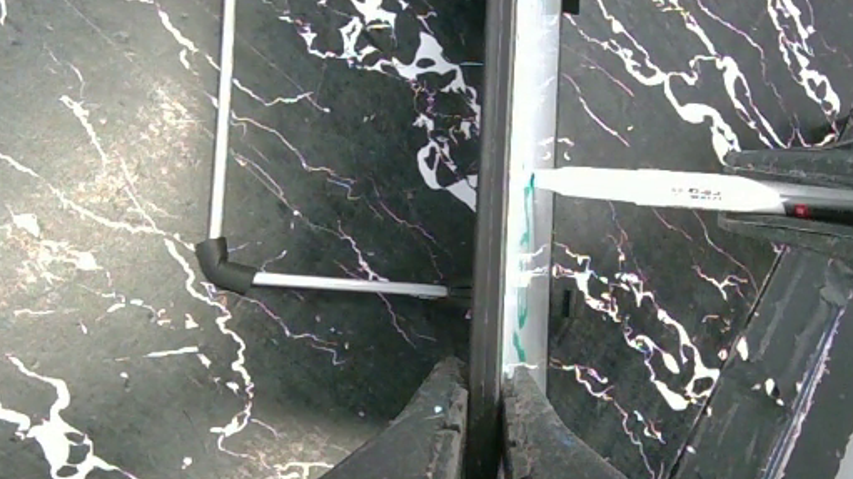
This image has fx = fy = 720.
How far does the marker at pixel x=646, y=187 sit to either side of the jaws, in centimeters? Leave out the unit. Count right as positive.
4.4
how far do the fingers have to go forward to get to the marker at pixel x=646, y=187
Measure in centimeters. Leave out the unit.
6.7
